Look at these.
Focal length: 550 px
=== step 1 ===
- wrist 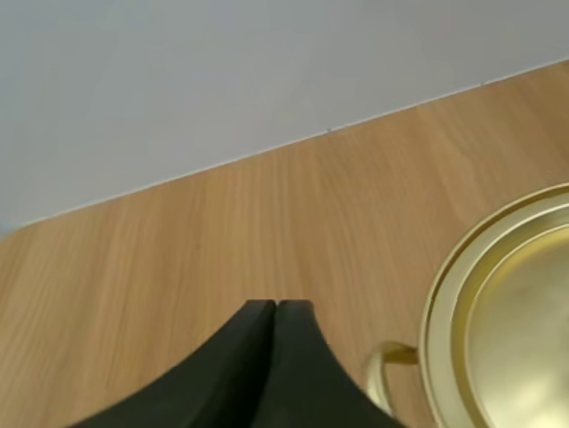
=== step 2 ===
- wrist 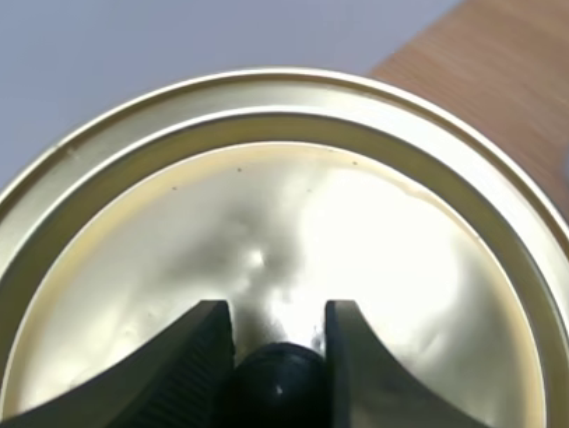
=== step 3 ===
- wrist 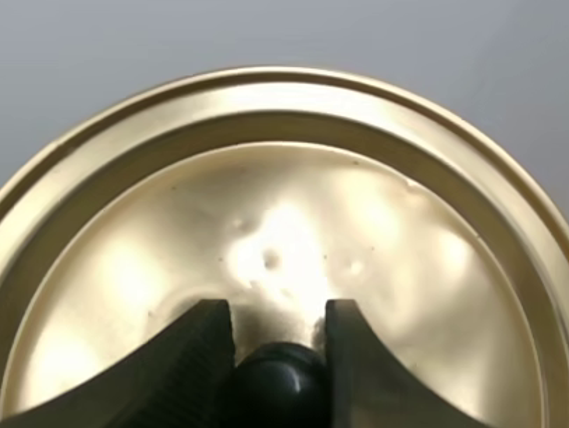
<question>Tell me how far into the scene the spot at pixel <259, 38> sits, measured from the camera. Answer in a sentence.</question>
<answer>In this image, the depth of the spot at pixel <259, 38> is roughly 39.4 centimeters.</answer>
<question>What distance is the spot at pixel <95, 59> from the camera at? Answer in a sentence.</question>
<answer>Judging by eye, the spot at pixel <95, 59> is 36.2 centimeters from the camera.</answer>
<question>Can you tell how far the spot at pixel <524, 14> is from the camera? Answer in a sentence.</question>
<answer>Measured from the camera, the spot at pixel <524, 14> is 47.1 centimeters away.</answer>
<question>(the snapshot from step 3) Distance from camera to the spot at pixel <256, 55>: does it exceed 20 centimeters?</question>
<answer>yep</answer>
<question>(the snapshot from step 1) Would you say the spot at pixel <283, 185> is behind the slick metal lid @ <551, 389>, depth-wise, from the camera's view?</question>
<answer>yep</answer>
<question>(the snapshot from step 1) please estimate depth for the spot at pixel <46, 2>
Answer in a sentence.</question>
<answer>The spot at pixel <46, 2> lies at roughly 38.2 centimeters from the camera.</answer>
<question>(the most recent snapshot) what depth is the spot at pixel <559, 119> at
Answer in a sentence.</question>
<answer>Along the camera's viewing axis, the spot at pixel <559, 119> is 53.9 centimeters out.</answer>
